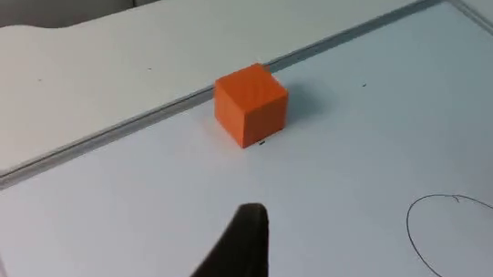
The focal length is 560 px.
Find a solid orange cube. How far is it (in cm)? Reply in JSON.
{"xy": [250, 98], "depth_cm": 49.8}
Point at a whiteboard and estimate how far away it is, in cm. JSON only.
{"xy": [422, 107], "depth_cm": 58.8}
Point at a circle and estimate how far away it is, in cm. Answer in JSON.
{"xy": [458, 233], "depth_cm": 48.4}
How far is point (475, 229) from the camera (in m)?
0.488
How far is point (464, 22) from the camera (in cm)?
70.5
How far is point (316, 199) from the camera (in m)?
0.492
